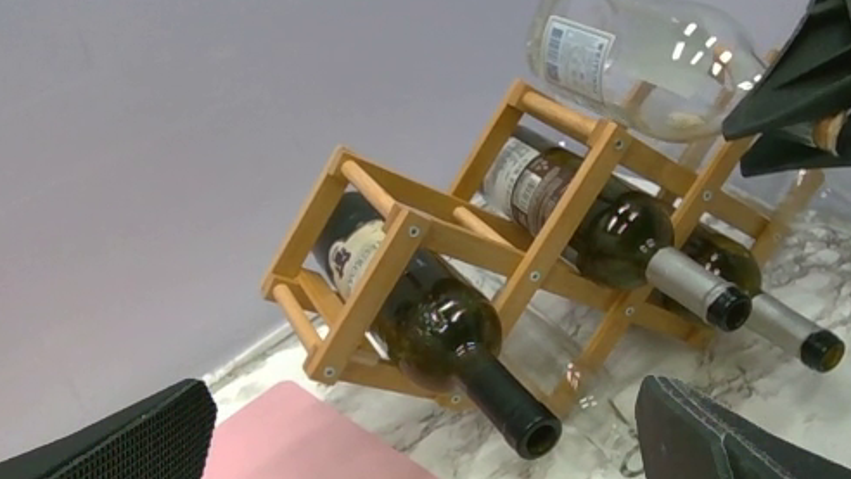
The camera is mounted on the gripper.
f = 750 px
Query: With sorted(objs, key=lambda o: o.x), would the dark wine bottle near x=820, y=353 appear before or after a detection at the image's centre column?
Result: after
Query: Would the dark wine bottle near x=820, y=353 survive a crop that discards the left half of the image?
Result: yes
